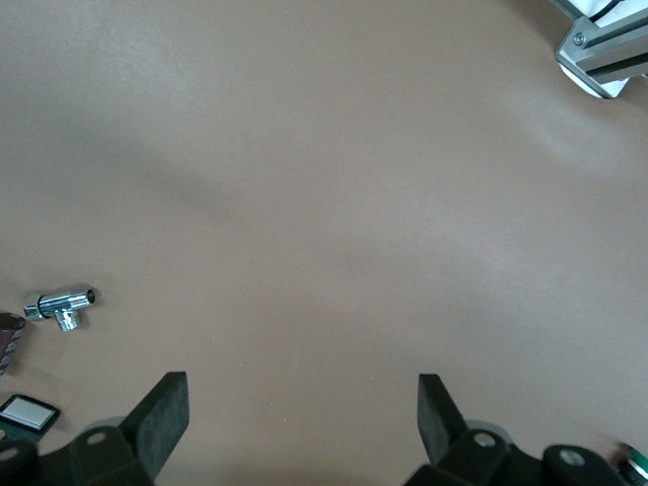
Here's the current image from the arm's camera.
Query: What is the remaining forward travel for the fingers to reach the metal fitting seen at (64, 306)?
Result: 21.4cm
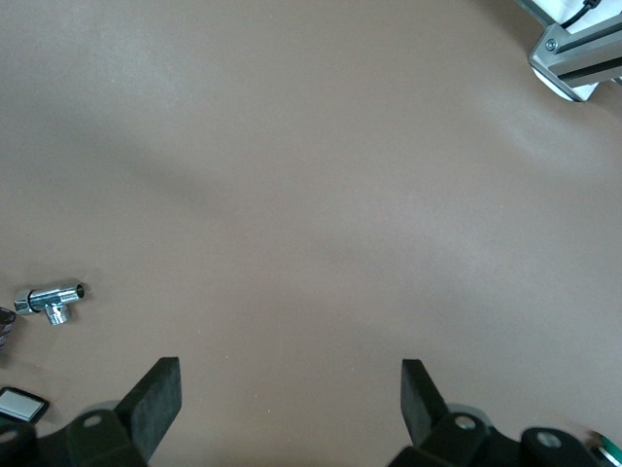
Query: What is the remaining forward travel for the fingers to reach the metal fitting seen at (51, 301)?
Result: 20.7cm
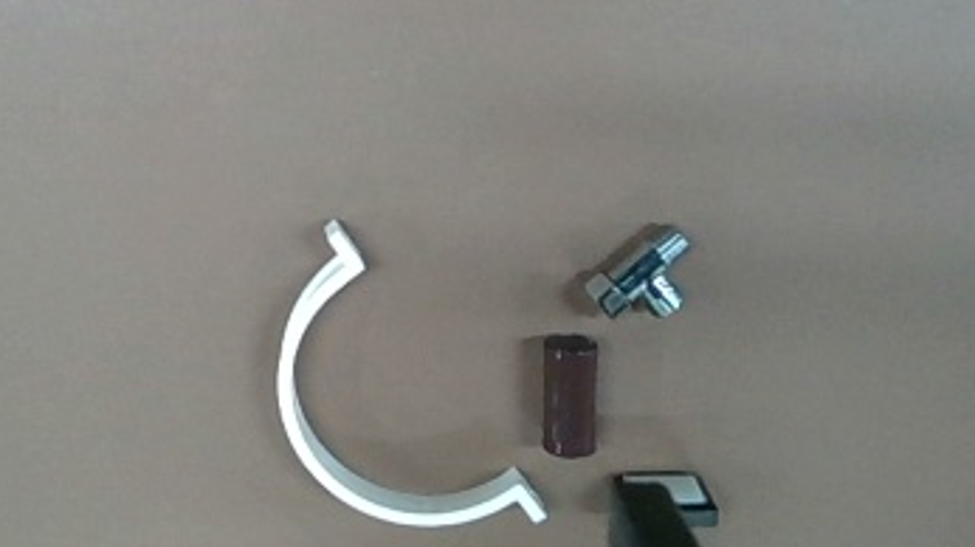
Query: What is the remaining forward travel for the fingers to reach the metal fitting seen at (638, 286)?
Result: 41.6cm
